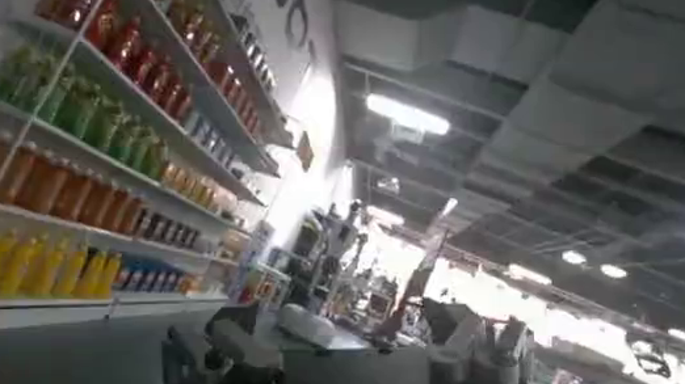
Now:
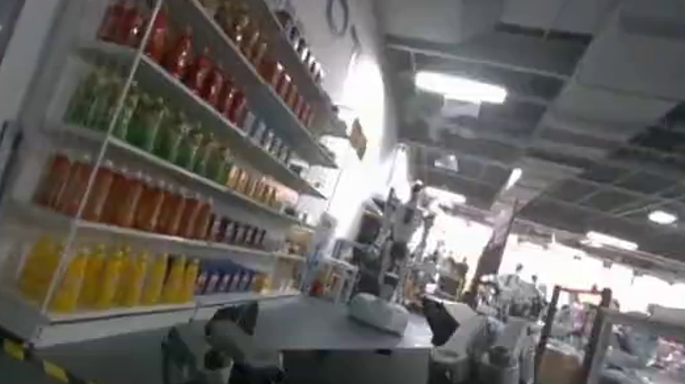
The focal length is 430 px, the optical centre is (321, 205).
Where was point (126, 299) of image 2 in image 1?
[34, 289]
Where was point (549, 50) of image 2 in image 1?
[490, 91]
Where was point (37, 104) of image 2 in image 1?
out of view
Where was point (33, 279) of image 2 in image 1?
out of view
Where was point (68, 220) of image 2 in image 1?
out of view
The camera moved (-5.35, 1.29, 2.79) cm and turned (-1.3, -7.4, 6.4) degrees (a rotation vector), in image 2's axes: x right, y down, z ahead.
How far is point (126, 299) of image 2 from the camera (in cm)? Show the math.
Match in image 1: (34, 289)
Lens distortion: small
Corrected for the turn = (34, 289) rotated by (1.3, 7.4, -6.4) degrees = (119, 299)
Parallax in x = 119 − 126 = -7 px, too small to triangulate
Depth by eye ≈ 187.3 cm
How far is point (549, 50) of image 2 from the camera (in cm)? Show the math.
Match in image 1: (490, 91)
Lens distortion: small
Corrected for the turn = (490, 91) rotated by (1.3, 7.4, -6.4) degrees = (544, 51)
Parallax in x = 544 − 549 = -5 px, too small to triangulate
Depth by eye ≈ 414.0 cm
